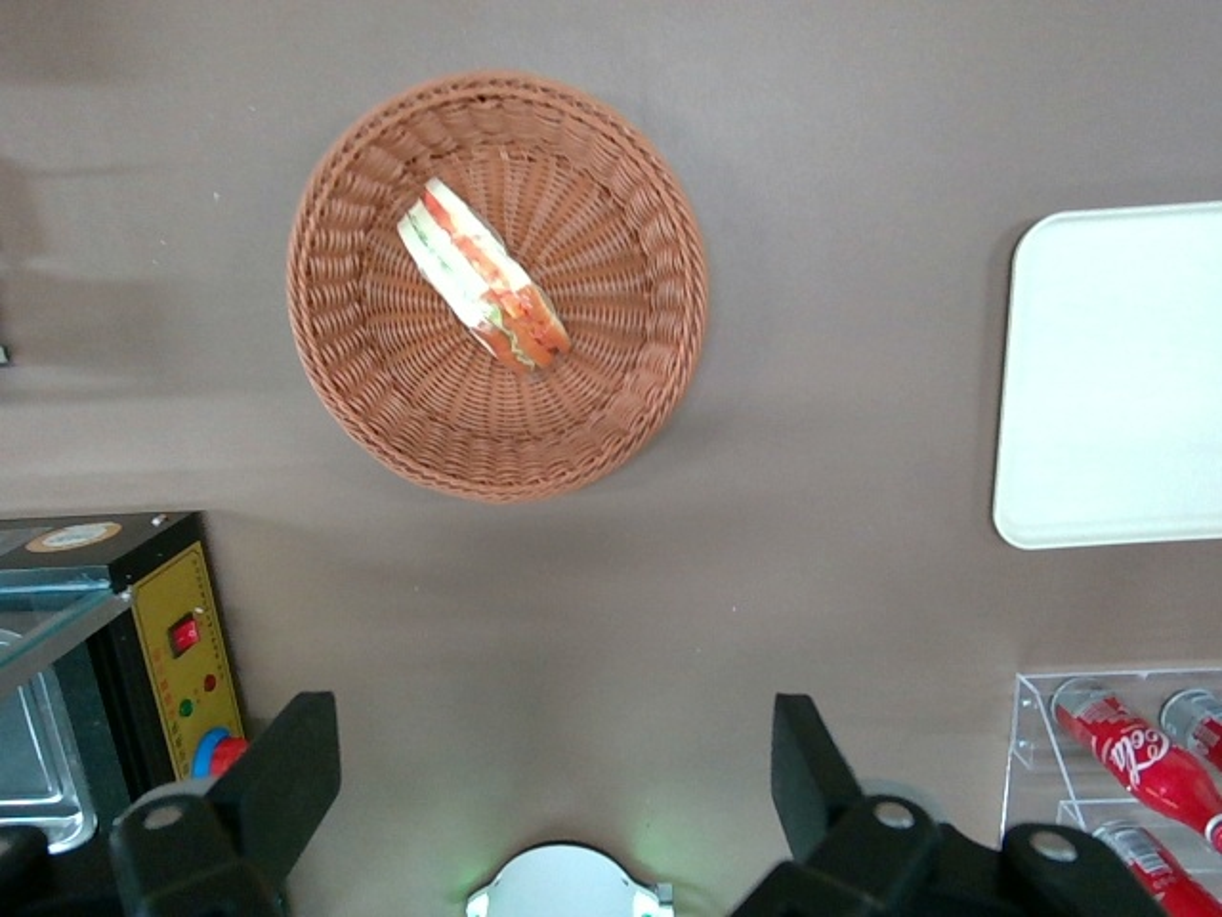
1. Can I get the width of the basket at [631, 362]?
0.293 metres
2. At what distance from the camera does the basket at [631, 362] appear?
0.570 metres
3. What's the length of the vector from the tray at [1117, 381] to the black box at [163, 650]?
0.773 metres
